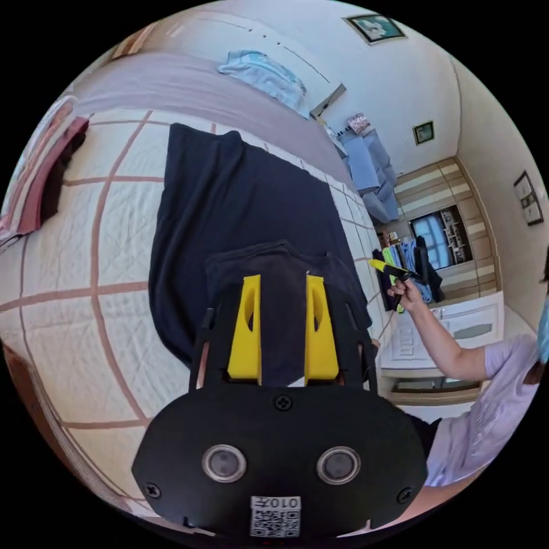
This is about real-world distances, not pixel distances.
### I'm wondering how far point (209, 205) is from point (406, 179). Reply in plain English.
It's about 3803 millimeters.

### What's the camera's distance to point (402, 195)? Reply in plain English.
Its depth is about 2338 millimeters.

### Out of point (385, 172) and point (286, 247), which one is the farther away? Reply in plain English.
I think point (385, 172).

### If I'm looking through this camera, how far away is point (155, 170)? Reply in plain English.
Roughly 167 millimeters from the viewpoint.

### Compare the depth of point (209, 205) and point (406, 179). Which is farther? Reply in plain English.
Point (406, 179) is the farther one.

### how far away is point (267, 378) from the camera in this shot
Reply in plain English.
220 millimeters.

